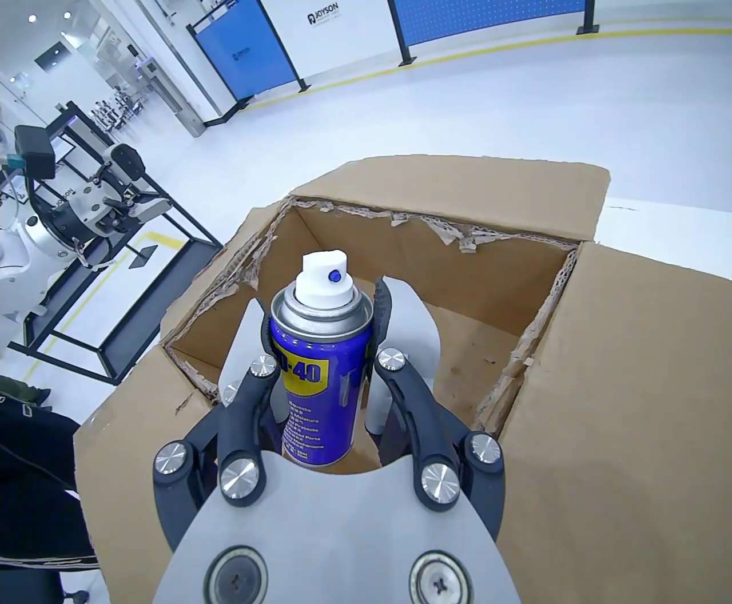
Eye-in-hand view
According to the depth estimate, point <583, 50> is 147.5 cm from the camera.
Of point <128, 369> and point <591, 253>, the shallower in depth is point <591, 253>.
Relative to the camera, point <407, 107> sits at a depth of 199.4 cm.
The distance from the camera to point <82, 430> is 25.9 cm.
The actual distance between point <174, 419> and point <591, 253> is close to 32.5 cm.
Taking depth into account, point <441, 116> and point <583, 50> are 98.3 cm apart.
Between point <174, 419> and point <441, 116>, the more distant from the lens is point <441, 116>.
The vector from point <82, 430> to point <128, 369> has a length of 104.2 cm.
